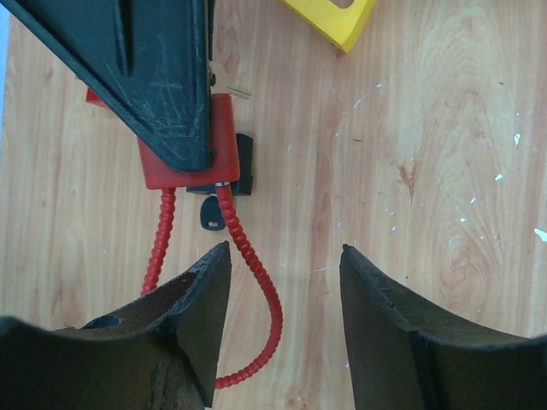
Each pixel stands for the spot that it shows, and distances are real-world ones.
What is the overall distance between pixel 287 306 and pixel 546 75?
9.37 inches

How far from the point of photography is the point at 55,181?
1.411 feet

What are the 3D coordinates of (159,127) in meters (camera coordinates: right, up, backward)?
(-0.035, 0.024, -0.115)

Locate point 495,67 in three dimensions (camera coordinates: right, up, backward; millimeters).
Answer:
(145, 90, -235)

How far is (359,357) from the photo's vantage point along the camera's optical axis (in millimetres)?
105

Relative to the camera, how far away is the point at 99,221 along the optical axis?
39.5 centimetres

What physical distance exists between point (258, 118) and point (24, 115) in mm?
330

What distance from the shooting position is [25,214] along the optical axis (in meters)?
0.454

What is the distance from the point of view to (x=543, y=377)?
3.6cm

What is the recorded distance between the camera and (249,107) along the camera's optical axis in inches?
12.53

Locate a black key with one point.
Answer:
(213, 214)

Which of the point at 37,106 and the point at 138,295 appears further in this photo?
the point at 37,106

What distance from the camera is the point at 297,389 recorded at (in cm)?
28.7

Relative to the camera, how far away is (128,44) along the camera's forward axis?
10.8cm

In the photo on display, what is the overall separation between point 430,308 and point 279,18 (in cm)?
28.9

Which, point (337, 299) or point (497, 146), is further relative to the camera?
point (337, 299)

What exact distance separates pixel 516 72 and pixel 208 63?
8.45 inches

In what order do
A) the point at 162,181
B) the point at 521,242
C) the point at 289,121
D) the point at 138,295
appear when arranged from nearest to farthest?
the point at 162,181 → the point at 521,242 → the point at 289,121 → the point at 138,295
